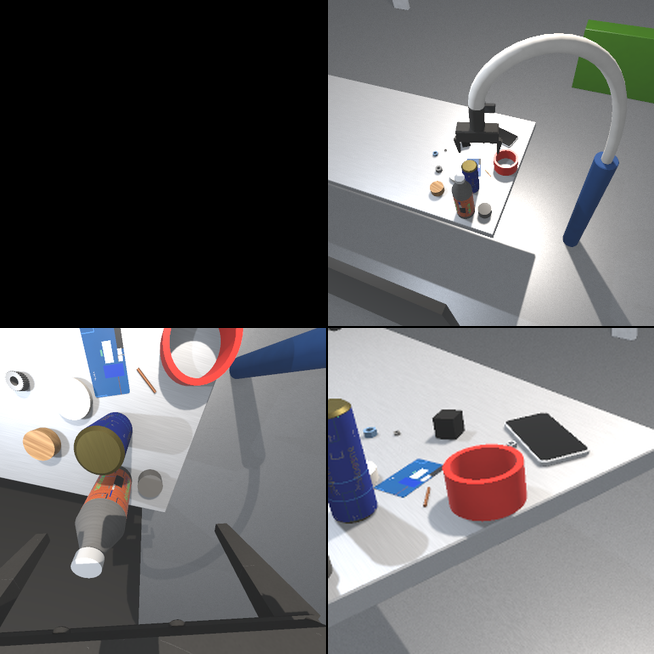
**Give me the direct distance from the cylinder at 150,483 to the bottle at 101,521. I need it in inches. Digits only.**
5.6

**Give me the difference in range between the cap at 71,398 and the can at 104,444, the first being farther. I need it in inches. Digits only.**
3.0

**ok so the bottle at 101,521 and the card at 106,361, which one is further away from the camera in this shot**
card

